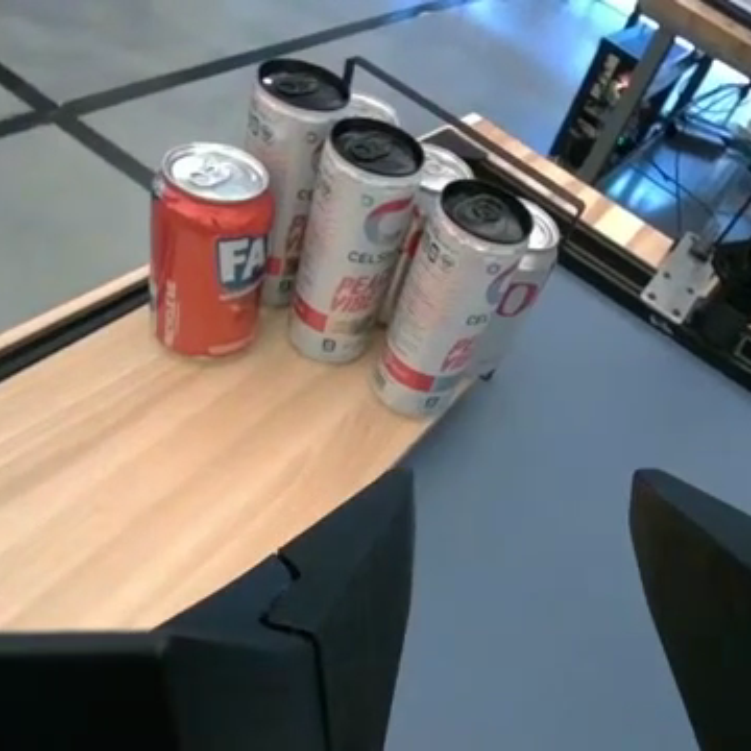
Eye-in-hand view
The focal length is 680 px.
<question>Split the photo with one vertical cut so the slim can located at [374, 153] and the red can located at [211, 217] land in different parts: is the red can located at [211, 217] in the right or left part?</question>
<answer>Left.</answer>
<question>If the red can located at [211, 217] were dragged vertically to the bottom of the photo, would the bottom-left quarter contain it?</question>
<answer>Yes.</answer>
